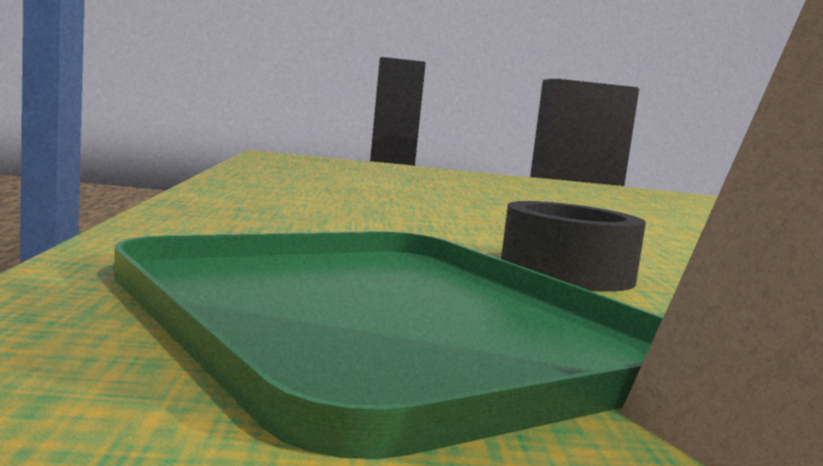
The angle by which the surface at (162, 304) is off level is 90 degrees.
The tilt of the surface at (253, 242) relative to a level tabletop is 90 degrees.
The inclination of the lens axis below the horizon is 10 degrees.
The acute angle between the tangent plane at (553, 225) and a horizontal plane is 90 degrees.
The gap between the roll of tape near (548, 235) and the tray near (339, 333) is 0.032 m.
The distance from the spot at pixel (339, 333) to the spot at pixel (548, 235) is 0.214 m.
